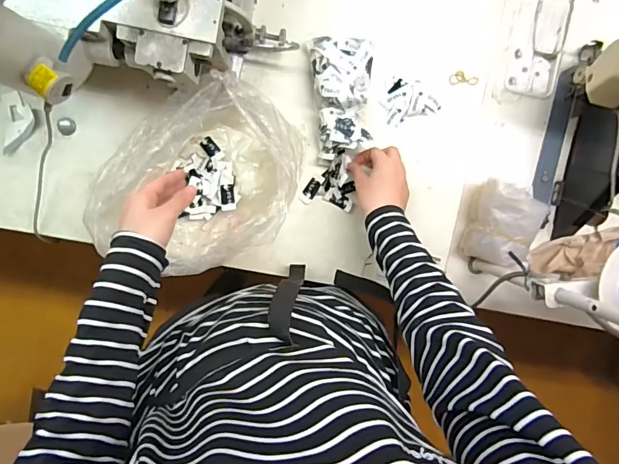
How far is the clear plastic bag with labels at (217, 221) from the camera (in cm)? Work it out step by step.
Edge pixels: (101, 257), (263, 95)
Physical size ≈ 31.1 cm
Size in pixels = √((263 − 101)² + (257 − 95)²) = 229 px
Focal length ≈ 430 px
Distance = focal length × physical size ÷ size in pixels = 430 × 31.1 ÷ 229 = 58.4 cm
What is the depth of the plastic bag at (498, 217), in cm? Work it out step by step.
Edge pixels: (515, 185), (489, 263)
Physical size ≈ 12.5 cm
Size in pixels = √((515 − 489)² + (263 − 185)²) = 82 px
Distance = focal length × physical size ÷ size in pixels = 430 × 12.5 ÷ 82 = 65.5 cm
